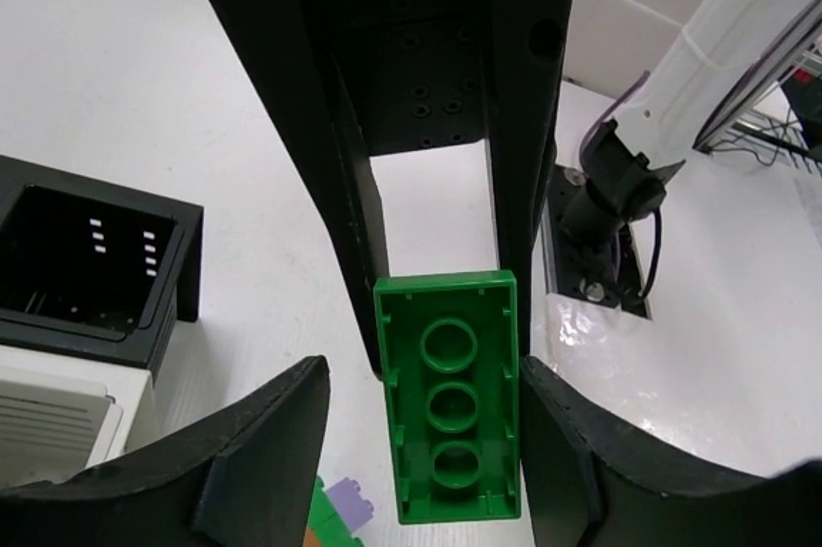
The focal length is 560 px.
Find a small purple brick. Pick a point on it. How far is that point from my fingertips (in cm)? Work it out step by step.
Where the fingertips would meet: at (416, 367), depth ≈ 14.9 cm
Small purple brick: at (344, 495), depth ≈ 36.5 cm
Ahead = object depth - fingertip depth = 36.5 - 14.9 = 21.6 cm
Right of the fingertips ≈ -5.6 cm
Down from the fingertips ≈ 10.7 cm
Distance = √(ahead² + right² + down²) = √(21.6² + (-5.6)² + 10.7²) = 24.7 cm
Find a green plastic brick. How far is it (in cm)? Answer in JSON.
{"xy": [445, 326], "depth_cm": 13.2}
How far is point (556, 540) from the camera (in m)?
0.094
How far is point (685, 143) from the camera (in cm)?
49.3
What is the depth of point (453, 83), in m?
0.149
